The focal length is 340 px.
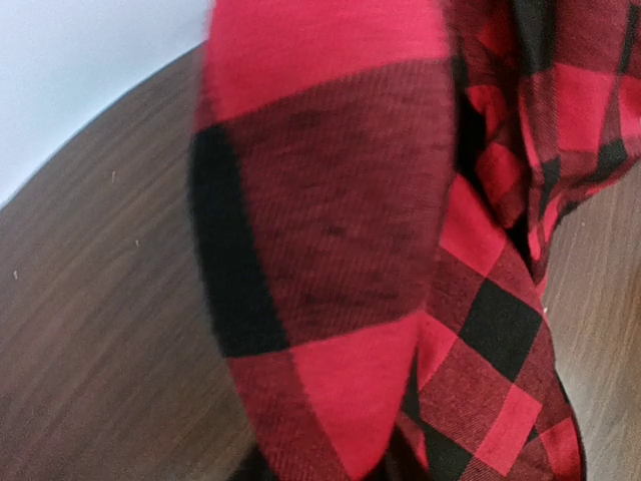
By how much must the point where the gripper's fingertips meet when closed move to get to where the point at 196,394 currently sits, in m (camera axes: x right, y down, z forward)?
(-0.081, 0.034, 0.089)

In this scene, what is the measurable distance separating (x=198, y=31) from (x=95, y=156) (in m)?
0.28

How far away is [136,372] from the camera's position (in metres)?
0.19

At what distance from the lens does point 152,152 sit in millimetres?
292

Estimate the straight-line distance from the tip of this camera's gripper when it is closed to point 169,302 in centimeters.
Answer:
16.4

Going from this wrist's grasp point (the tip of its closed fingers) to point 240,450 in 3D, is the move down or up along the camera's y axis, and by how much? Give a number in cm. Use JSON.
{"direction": "down", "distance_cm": 6.1}

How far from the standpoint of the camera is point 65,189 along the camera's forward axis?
0.916 feet

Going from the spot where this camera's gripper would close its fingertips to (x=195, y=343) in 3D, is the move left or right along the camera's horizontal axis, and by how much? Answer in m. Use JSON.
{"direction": "left", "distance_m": 0.086}

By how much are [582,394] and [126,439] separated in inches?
11.67

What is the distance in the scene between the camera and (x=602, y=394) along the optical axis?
0.16 metres

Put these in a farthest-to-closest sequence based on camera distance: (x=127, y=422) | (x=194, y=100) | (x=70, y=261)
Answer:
1. (x=194, y=100)
2. (x=70, y=261)
3. (x=127, y=422)

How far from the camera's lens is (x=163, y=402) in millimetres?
179

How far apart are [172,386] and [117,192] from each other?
19.1 cm

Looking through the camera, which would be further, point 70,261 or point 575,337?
point 70,261

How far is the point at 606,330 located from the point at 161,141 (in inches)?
16.66

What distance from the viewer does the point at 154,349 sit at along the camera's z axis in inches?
7.73

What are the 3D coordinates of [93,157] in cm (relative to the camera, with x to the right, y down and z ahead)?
(-25.9, -10.3, 30.0)

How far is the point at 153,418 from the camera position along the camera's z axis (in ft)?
0.57

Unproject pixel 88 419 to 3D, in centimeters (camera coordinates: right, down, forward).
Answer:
(-16.4, 11.5, 17.0)

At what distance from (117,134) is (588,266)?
0.48m

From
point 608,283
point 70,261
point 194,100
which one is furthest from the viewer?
point 194,100

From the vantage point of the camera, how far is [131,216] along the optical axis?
0.25 metres

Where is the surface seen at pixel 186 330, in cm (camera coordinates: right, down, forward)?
(-9.3, 5.2, 20.3)

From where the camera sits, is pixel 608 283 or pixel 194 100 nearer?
pixel 608 283

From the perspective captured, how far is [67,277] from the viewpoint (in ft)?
0.74

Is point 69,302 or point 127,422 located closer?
point 127,422

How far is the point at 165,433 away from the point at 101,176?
254 millimetres
